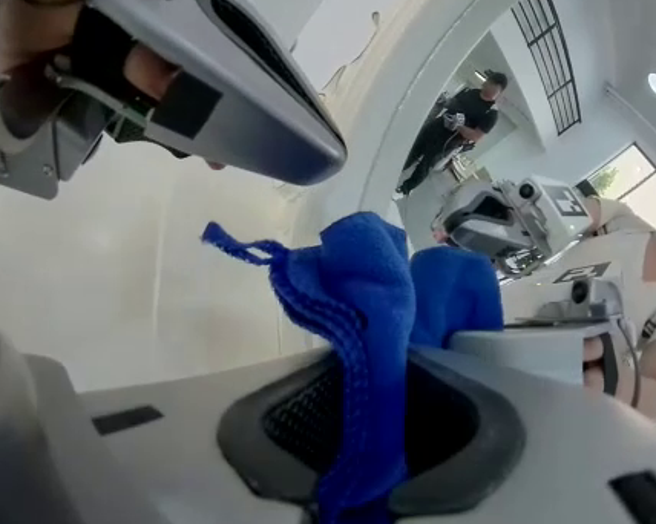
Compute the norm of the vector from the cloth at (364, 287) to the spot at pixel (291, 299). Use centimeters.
3.1 centimeters
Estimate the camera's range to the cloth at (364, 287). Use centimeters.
9.3 centimeters
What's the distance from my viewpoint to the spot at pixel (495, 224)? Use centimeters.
16.7 centimeters
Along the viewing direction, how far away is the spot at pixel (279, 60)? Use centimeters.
7.5 centimeters
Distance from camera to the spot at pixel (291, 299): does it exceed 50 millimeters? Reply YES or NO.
YES
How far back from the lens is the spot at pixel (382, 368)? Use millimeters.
83 millimeters
